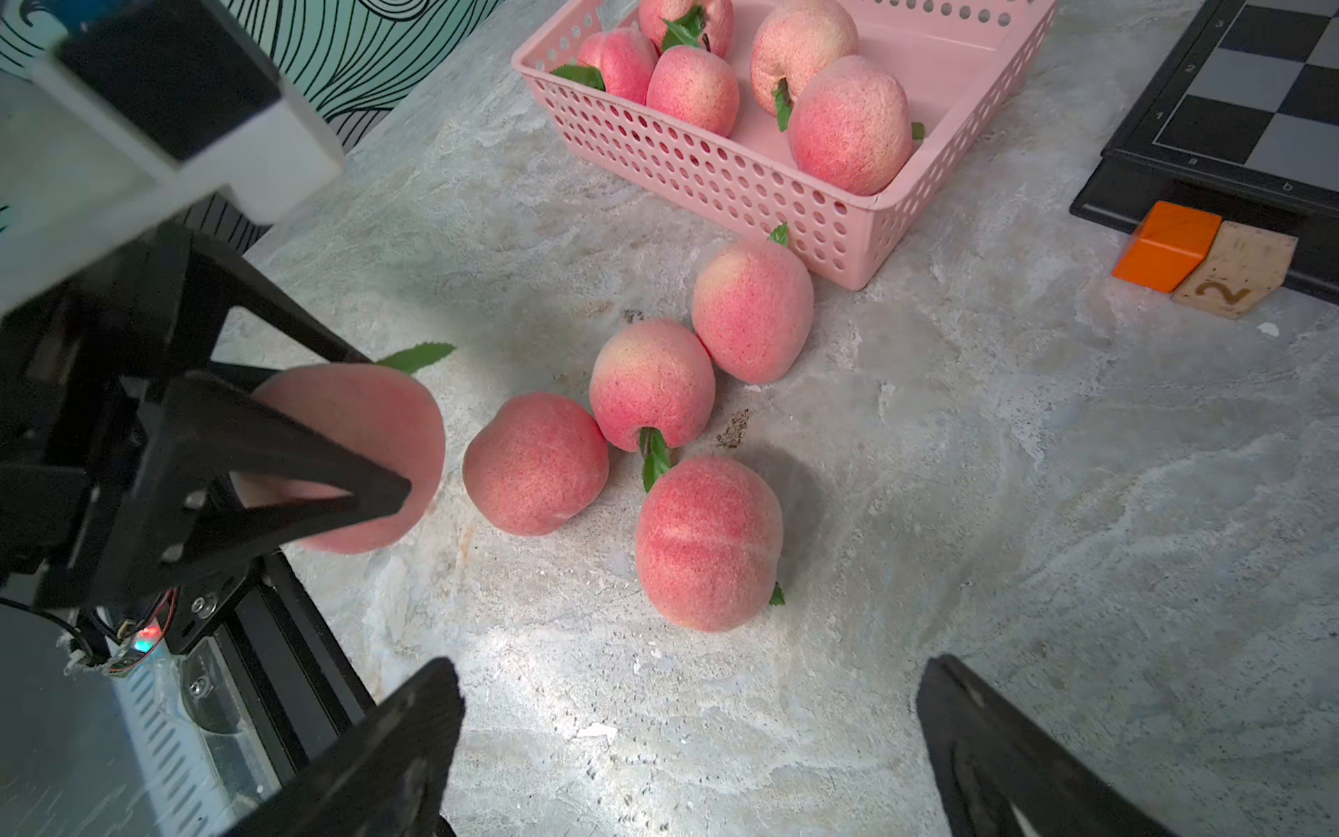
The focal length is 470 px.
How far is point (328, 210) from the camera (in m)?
0.520
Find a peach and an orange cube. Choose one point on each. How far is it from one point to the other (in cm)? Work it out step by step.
Peach: at (708, 524), depth ≈ 20.9 cm
Orange cube: at (1169, 245), depth ≈ 24.7 cm
Offset in the image plane ≈ 27.7 cm
Depth offset = 24.7 - 20.9 = 3.8 cm
Straight-line distance = √(offset in the image plane² + depth offset²) = √(27.7² + 3.8²) = 28.0 cm
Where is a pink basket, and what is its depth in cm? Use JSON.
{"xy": [959, 50], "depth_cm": 37.2}
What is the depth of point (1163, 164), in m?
0.252
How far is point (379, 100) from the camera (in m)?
0.610
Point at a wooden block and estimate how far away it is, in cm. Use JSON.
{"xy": [1224, 291], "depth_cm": 24.3}
